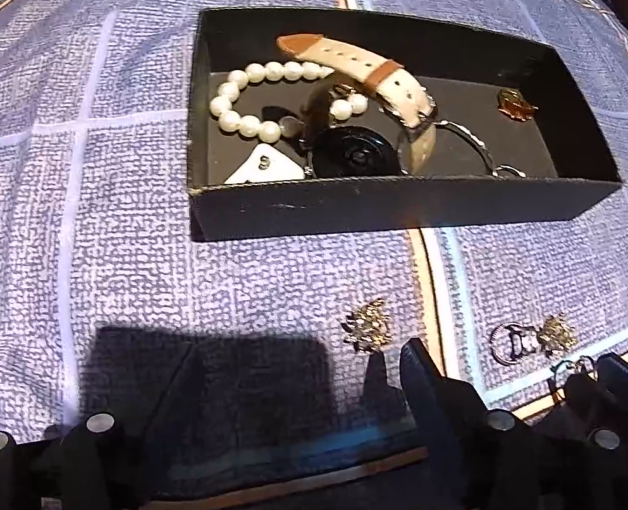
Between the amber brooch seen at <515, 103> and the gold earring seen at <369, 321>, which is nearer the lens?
The gold earring.

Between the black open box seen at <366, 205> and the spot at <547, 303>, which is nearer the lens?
The black open box seen at <366, 205>.

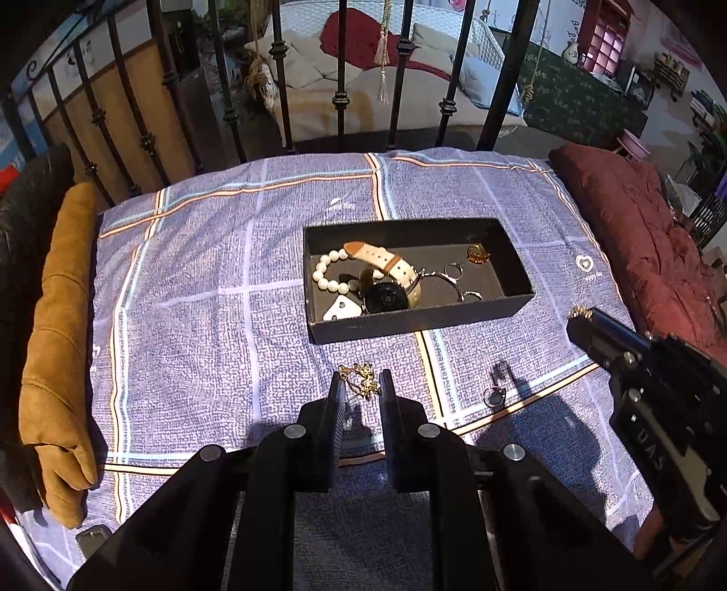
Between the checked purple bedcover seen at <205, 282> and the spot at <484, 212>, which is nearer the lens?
The checked purple bedcover seen at <205, 282>.

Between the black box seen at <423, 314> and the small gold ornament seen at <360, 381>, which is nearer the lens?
The small gold ornament.

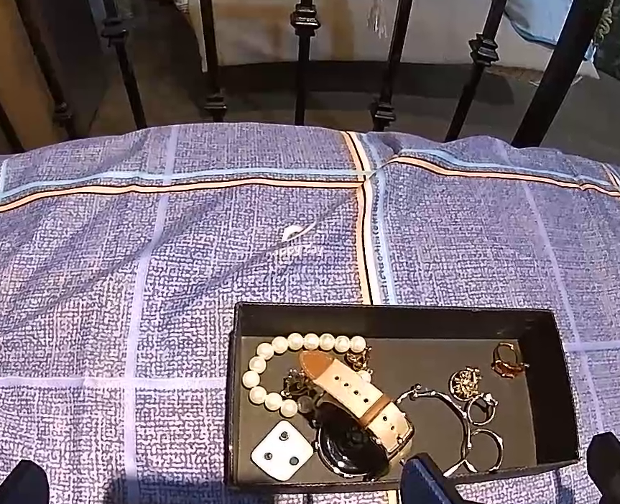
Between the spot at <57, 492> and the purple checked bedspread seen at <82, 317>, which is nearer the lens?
The spot at <57, 492>.

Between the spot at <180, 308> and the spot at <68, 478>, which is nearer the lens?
The spot at <68, 478>.

